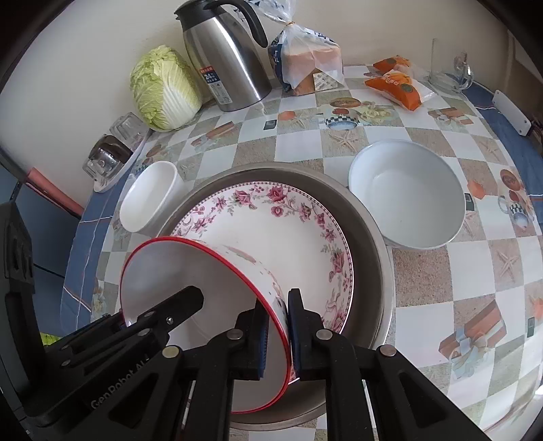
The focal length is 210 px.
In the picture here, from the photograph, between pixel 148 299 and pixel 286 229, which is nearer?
pixel 148 299

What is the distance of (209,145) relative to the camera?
33.4 cm

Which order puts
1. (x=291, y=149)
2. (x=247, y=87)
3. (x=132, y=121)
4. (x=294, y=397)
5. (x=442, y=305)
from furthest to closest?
1. (x=132, y=121)
2. (x=247, y=87)
3. (x=291, y=149)
4. (x=442, y=305)
5. (x=294, y=397)

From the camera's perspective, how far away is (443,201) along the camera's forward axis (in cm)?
14.8

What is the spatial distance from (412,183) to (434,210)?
3.7 cm

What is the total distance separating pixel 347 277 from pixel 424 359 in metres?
0.124

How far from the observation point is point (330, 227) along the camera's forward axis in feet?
0.505

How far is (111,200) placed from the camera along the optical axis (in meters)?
0.399

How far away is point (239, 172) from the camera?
0.646ft

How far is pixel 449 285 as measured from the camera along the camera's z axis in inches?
5.87

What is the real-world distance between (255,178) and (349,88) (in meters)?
0.296

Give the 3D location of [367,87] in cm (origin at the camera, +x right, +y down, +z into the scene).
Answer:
(17.5, -28.9, 28.9)

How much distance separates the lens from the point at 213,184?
202 millimetres

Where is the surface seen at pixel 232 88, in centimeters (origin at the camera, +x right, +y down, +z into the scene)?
(-8.3, -29.2, 31.9)

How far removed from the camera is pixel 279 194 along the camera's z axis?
0.183 metres

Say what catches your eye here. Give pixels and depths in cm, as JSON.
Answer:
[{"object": "round white bowl", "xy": [407, 196], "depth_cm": 17.7}, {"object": "flowered plate", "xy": [271, 231], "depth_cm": 19.3}, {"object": "big metal pan", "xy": [369, 217], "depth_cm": 14.1}, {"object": "cabbage", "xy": [163, 88], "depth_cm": 28.8}, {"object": "checkered table", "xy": [441, 271], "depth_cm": 15.7}, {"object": "steel kettle", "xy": [223, 64], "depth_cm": 27.1}]

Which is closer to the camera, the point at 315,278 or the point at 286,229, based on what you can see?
the point at 315,278

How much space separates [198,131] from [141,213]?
215 millimetres
